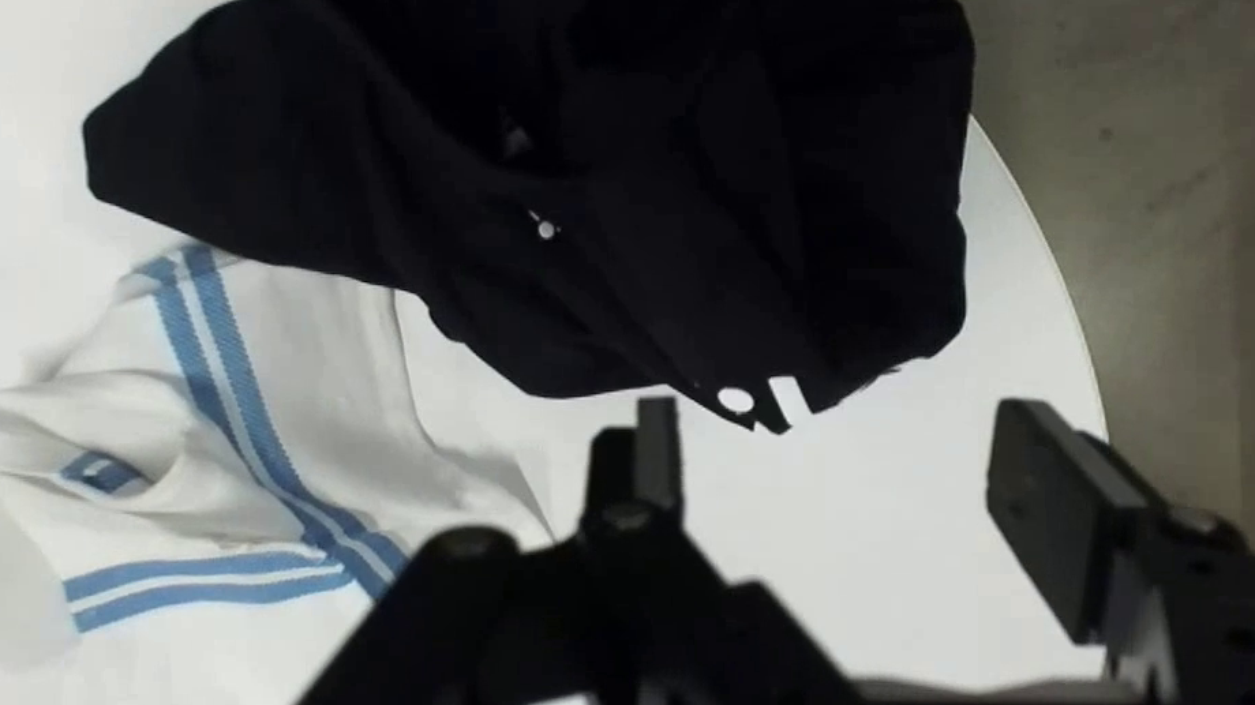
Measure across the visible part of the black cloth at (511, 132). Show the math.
Physical span ≈ 31.5 cm
Edges: (89, 117), (962, 149)
Span in pixels = √((962 − 89)² + (149 − 117)²) = 874 px
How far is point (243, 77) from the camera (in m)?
0.35
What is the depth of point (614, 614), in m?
0.11
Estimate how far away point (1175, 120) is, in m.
1.14
